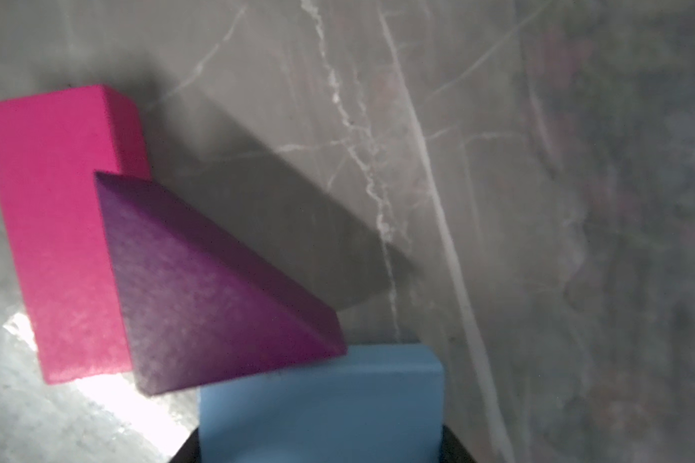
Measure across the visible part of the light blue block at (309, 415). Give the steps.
Physical span ≈ 5.7 cm
Edges: (200, 421), (442, 409)
Span in the image = √((442 - 200)² + (421 - 409)²) = 242 px
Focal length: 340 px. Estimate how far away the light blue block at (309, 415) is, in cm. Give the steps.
Depth = focal length · physical span / span in the image = 340 · 5.7 / 242 = 8.0 cm
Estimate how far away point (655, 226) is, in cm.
9.8
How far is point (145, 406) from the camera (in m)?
0.095
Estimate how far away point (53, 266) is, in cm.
7.1
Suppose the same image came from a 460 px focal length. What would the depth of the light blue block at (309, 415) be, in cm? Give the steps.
Depth = focal length · physical span / span in the image = 460 · 5.7 / 242 = 10.8 cm
